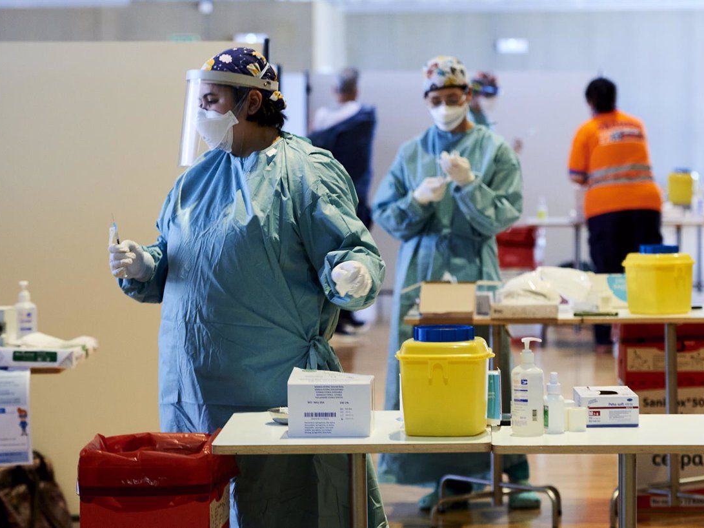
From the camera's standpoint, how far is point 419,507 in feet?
25.2

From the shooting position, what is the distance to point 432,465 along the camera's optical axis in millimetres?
7628

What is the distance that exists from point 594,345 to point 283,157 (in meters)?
10.1

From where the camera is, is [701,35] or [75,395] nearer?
[75,395]

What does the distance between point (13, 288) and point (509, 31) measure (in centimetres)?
2017

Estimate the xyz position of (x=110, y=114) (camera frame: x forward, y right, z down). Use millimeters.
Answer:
(7143, -865, -534)

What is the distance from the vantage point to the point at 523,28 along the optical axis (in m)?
26.9

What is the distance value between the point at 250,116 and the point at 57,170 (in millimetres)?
2324

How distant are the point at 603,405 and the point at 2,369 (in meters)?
2.33

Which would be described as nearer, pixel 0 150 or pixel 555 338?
pixel 0 150

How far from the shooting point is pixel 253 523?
4884mm

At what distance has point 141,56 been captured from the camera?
7080 mm

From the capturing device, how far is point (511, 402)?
4.35m

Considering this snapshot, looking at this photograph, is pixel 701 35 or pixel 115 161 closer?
pixel 115 161

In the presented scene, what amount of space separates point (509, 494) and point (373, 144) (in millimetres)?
11848

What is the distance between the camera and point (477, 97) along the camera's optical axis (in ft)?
33.0

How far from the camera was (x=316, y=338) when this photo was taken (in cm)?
502

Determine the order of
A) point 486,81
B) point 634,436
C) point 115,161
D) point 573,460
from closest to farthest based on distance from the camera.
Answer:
point 634,436 → point 115,161 → point 573,460 → point 486,81

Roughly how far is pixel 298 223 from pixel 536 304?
1.92 m

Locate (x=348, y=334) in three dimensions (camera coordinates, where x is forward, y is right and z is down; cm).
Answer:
(1596, -3, 56)

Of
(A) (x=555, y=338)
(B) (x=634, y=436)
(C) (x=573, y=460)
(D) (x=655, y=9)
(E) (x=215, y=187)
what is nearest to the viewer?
(B) (x=634, y=436)

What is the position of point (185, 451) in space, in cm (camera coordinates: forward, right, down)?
(460, -38, 43)

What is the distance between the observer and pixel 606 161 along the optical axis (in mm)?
11597
